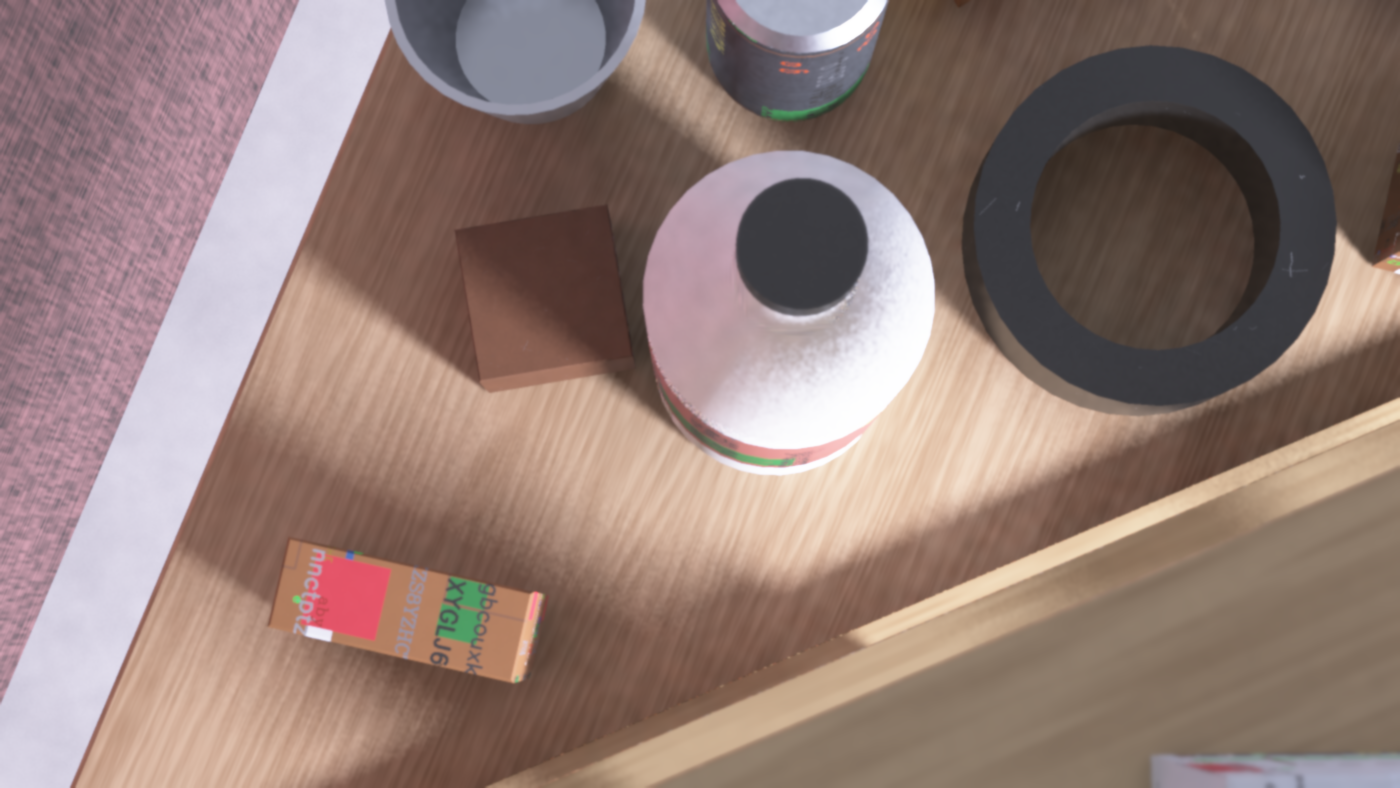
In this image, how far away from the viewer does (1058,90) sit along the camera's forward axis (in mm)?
1003

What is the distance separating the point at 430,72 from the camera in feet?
3.15

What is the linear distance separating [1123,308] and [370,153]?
0.24m

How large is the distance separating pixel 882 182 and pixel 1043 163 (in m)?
0.07

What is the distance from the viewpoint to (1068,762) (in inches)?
19.23

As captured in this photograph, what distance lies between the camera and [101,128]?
1.63 metres

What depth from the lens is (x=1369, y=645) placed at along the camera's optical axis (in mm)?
490

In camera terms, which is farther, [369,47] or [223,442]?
[369,47]

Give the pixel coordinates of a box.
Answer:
[407,611]

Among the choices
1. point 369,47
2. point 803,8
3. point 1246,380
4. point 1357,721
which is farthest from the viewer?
point 369,47

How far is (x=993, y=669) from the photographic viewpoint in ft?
1.61

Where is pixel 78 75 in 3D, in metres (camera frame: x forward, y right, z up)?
(1.541, -0.290, 0.149)

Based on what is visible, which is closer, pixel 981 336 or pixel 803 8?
pixel 803 8

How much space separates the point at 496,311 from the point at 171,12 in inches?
28.54

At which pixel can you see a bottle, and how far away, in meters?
(785, 309), 0.749 meters

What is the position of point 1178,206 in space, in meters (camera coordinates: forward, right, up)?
(1.049, 0.152, 0.060)

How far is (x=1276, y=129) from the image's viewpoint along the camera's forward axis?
1003 millimetres

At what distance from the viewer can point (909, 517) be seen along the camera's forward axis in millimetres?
1042

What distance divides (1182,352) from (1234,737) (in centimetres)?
51.7
